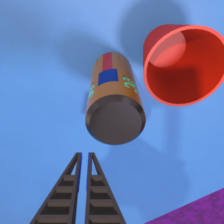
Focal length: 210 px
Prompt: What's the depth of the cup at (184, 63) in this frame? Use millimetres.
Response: 275

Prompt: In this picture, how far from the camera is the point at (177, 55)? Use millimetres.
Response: 285

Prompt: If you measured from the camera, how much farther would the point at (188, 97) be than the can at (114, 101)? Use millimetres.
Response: 65

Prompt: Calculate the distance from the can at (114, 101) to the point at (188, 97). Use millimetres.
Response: 105

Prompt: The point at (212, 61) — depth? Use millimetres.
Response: 230

